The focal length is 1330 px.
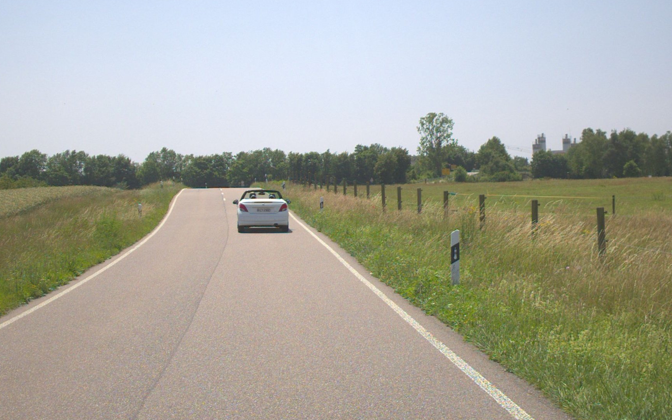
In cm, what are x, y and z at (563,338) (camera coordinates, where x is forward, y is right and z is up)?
(1207, 206, -116)

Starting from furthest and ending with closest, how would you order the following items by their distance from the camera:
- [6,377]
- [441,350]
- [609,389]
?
[441,350] > [6,377] > [609,389]

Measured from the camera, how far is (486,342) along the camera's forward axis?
522 inches

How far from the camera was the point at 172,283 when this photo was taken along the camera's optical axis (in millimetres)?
23365

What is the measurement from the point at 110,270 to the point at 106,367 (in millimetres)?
15845

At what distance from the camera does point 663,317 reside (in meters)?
14.0

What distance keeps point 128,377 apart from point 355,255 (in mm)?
19780

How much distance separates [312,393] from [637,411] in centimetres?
282

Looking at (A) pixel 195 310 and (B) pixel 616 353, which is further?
(A) pixel 195 310

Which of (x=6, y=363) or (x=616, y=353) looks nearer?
(x=616, y=353)

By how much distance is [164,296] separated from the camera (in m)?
20.4

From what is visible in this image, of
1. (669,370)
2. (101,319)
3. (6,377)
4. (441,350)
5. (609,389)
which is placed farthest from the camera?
(101,319)

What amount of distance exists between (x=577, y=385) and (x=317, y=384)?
86.8 inches

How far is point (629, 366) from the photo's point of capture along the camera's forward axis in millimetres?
10697

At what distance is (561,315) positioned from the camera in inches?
588

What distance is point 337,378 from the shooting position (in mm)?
11174

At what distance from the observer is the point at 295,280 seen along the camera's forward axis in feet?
76.7

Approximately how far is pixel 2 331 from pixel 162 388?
21.2ft

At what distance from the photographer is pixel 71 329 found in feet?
53.5

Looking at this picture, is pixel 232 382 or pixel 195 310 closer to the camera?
pixel 232 382

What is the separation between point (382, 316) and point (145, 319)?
302 cm

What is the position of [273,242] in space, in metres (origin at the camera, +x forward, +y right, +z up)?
(36.62, -1.73, -0.89)

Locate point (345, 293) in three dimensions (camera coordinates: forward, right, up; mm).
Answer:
(20434, 147, -1280)
